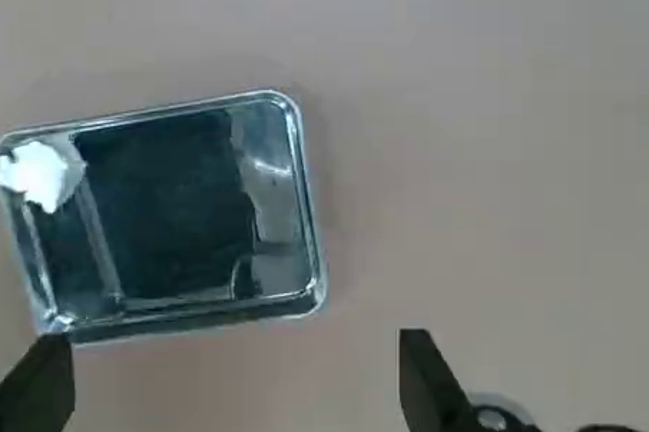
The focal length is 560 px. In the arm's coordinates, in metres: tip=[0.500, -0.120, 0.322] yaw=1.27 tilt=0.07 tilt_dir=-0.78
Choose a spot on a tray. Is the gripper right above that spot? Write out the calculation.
Tray: at (161, 216)
Going straight down, the gripper lands at: (275, 137)
Gap right in the picture ~ -0.099 m
Gap up in the picture ~ -0.070 m
Picture right, in the arm's axes = (cos(yaw), sin(yaw)) = (cos(1.27), sin(1.27)) = (0.296, 0.955)
Picture up, in the arm's axes = (-sin(yaw), cos(yaw)) = (-0.955, 0.296)
Move = gap right * picture right + gap up * picture up = -0.099 * (0.296, 0.955) + (-0.070) * (-0.955, 0.296) = (0.038, -0.115) m
Goal = tip + move = (0.500, -0.120) + (0.038, -0.115) = (0.538, -0.235) m
Length of the move = sqrt(0.038**2 + (-0.115)**2) = 0.121 m
Lined up (within 0.02 m)? 0.121 >= 0.02, so no
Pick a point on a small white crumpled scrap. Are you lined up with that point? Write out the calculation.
Small white crumpled scrap: at (37, 173)
Going straight down, the gripper lands at: (275, 137)
Gap right in the picture ~ -0.204 m
Gap up in the picture ~ -0.032 m
Picture right, in the arm's axes = (cos(yaw), sin(yaw)) = (cos(1.27), sin(1.27)) = (0.296, 0.955)
Picture up, in the arm's axes = (-sin(yaw), cos(yaw)) = (-0.955, 0.296)
Move = gap right * picture right + gap up * picture up = -0.204 * (0.296, 0.955) + (-0.032) * (-0.955, 0.296) = (-0.030, -0.204) m
Goal = tip + move = (0.500, -0.120) + (-0.030, -0.204) = (0.470, -0.324) m
Length of the move = sqrt((-0.030)**2 + (-0.204)**2) = 0.206 m
Lined up (within 0.02 m)? 0.206 >= 0.02, so no
